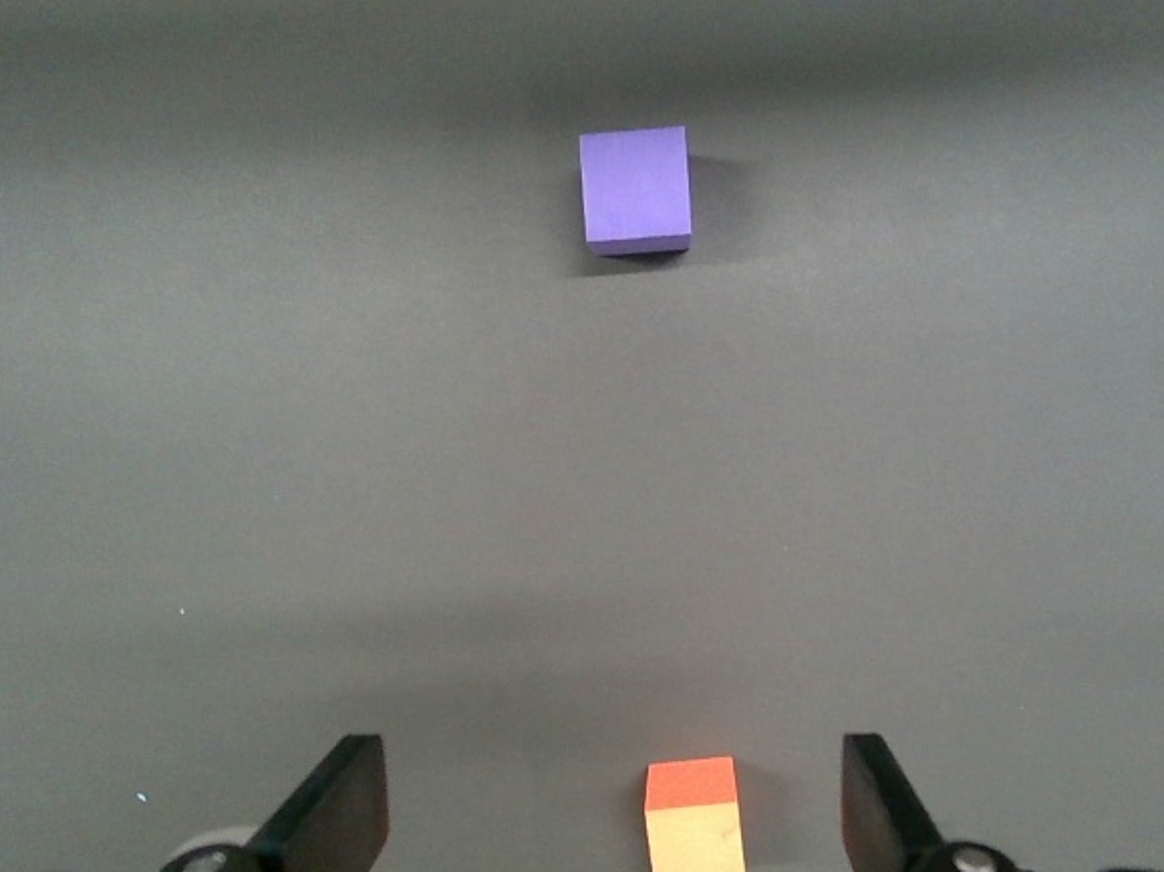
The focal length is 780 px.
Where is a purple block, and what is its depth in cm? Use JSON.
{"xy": [633, 170], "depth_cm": 44.0}
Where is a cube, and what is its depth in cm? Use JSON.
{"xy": [691, 796], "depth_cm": 51.7}
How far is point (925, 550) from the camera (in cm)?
52.8
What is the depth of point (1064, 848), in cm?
55.7
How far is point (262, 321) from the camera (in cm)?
52.1
